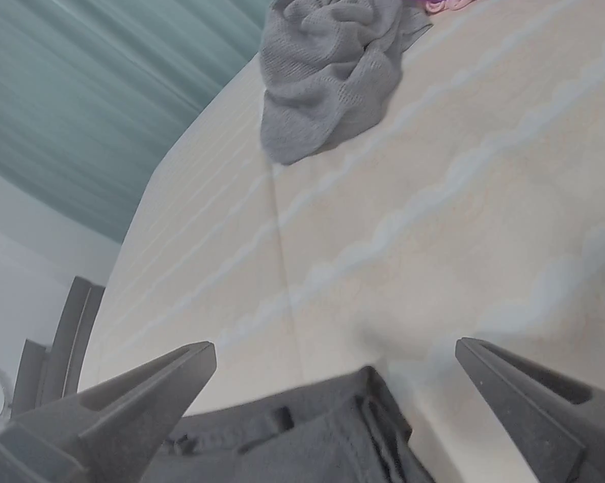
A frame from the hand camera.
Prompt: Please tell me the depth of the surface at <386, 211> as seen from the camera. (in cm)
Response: 15.7

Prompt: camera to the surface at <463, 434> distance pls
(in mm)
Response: 83

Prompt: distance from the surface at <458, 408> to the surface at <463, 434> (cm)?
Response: 1.1

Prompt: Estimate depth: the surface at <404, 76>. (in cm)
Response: 20.1

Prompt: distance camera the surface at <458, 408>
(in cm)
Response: 8.9

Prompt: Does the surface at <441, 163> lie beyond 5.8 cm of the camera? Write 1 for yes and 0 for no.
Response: 1

